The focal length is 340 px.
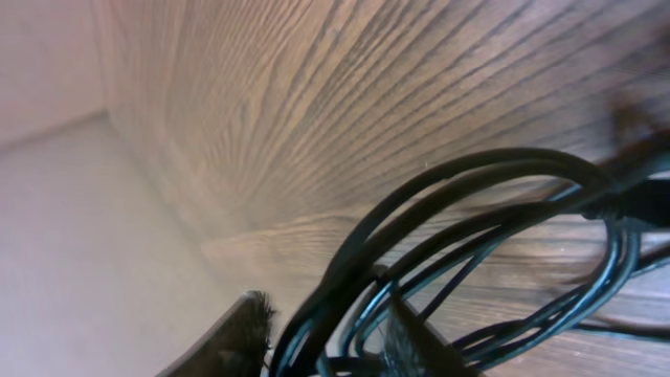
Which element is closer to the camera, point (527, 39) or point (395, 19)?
point (527, 39)

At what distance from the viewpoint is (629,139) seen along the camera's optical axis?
0.386 ft

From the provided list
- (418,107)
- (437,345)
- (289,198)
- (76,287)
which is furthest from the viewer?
(76,287)

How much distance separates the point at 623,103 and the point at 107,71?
0.703m

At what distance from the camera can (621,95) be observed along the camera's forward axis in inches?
4.46

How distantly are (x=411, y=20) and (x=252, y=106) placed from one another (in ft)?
0.571

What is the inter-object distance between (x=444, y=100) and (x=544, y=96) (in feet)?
0.140

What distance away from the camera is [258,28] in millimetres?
231

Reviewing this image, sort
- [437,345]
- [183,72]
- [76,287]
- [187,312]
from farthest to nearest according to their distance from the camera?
[187,312]
[76,287]
[183,72]
[437,345]

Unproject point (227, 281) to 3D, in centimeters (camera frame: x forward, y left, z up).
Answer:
(81.0, 25.0, -22.5)

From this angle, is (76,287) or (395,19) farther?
(76,287)

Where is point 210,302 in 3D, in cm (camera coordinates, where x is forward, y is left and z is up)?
(83.9, 30.1, -28.6)

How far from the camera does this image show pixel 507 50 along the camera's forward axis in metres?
0.130

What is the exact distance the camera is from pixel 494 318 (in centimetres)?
21.6

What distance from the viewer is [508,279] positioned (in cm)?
19.1

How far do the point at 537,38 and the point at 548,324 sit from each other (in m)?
0.147

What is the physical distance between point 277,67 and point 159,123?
14.35 inches

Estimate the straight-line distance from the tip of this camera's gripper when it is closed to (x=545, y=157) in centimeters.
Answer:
10.9

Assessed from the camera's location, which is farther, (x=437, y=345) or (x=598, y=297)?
(x=598, y=297)

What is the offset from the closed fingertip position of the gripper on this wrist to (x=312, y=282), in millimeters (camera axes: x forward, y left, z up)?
(316, 24, -80)

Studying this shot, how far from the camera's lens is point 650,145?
115 millimetres

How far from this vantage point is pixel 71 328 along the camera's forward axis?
27.61 inches

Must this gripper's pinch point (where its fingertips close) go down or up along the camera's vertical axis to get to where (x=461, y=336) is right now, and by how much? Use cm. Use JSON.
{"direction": "down", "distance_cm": 7.7}

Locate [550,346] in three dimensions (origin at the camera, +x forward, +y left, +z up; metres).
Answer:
(0.194, -0.126, -0.092)

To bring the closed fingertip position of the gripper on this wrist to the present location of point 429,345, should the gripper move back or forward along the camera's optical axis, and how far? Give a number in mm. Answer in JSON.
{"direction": "back", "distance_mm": 28}

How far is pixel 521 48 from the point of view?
127 mm

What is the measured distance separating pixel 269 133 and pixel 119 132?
2.184ft
